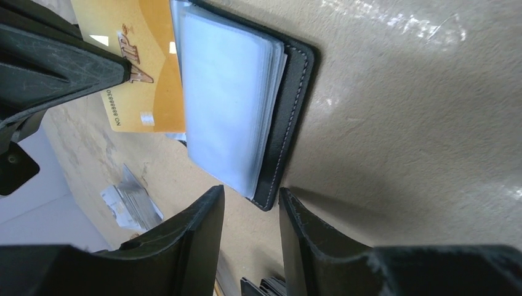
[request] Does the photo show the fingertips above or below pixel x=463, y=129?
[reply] Below
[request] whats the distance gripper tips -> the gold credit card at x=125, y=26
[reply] About 117 millimeters
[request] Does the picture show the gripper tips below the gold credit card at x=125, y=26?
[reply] Yes
